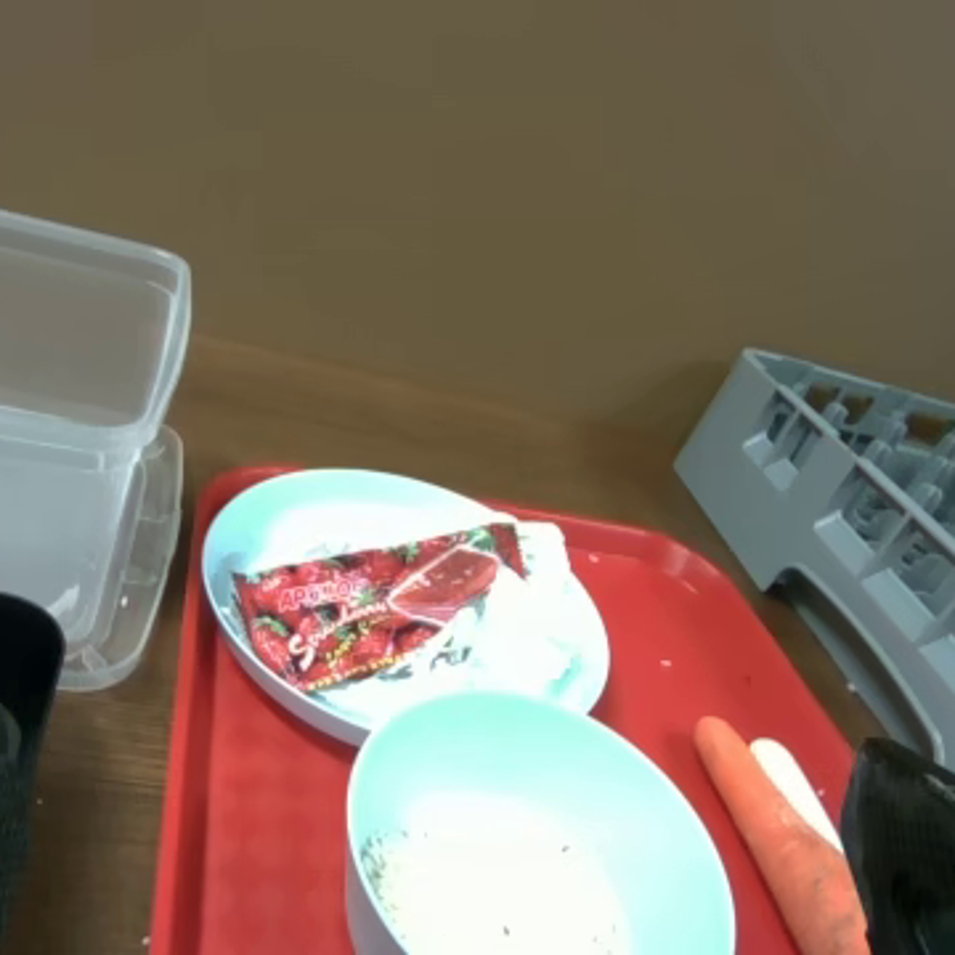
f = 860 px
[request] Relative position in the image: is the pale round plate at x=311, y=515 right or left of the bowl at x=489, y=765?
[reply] left
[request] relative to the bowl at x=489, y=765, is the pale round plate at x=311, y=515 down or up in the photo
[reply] up
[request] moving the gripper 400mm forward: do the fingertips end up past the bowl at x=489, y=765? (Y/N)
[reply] Y
